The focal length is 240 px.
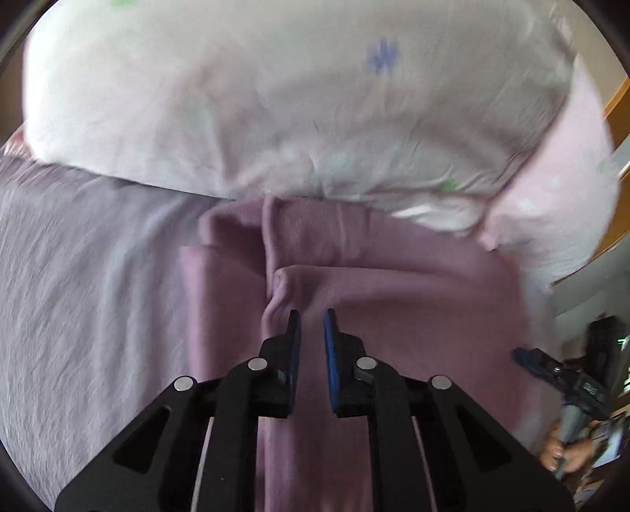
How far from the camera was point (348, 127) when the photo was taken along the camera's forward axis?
12.2 centimetres

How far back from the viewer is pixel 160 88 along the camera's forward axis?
3.18 inches

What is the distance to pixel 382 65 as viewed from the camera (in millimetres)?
92

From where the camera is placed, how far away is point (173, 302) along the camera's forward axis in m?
0.127

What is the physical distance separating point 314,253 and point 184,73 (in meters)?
0.138

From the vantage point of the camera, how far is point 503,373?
16.0cm

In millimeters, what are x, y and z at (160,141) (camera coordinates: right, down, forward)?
(-89, -67, 108)

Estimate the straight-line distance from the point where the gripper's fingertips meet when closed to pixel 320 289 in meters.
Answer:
0.028

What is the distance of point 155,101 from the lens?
8.6 centimetres

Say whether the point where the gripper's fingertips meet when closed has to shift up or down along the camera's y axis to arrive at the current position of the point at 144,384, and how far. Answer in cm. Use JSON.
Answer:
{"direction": "down", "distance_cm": 3.8}

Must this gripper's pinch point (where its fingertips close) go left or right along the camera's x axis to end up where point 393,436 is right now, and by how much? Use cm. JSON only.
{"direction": "right", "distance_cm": 2.0}

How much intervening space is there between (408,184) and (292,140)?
9.4cm

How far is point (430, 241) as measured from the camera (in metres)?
0.214

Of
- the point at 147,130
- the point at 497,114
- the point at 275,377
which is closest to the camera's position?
the point at 275,377

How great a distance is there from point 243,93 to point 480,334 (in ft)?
0.873

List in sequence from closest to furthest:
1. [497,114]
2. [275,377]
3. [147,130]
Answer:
1. [275,377]
2. [147,130]
3. [497,114]

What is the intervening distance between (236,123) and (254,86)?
0.91 inches

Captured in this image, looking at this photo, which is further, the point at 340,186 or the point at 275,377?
the point at 340,186

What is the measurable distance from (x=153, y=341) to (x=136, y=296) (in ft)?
0.097

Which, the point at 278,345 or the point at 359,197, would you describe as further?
the point at 359,197

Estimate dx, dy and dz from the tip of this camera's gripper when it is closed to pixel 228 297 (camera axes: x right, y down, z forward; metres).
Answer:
(-0.050, -0.012, 0.003)

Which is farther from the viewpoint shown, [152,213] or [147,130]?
[152,213]

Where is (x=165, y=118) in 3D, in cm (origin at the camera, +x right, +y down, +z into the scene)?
(-8.0, -7.4, 9.6)

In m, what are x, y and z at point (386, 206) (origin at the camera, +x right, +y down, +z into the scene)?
(0.057, -0.041, 0.187)

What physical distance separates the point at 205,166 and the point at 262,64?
0.234ft

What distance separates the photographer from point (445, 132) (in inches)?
5.34

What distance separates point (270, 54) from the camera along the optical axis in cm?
8.2
